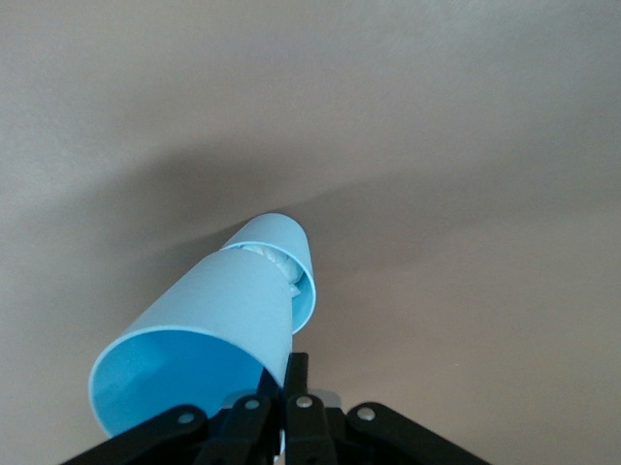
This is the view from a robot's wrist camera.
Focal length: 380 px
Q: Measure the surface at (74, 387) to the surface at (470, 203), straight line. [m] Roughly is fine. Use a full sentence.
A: The distance separating the surface at (74, 387) and the surface at (470, 203) is roughly 0.41 metres.
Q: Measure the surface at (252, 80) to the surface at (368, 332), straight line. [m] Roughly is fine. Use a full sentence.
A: The distance separating the surface at (252, 80) and the surface at (368, 332) is roughly 0.24 metres.
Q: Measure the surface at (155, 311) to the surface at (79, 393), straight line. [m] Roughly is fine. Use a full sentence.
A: The distance separating the surface at (155, 311) and the surface at (79, 393) is roughly 0.33 metres.
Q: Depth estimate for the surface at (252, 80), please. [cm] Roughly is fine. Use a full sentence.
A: Measured from the camera, the surface at (252, 80) is 27 centimetres away.
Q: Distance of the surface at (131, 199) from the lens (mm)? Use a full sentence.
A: The range from the camera to the surface at (131, 199) is 303 millimetres.
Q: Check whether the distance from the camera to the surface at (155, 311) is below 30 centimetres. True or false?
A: true
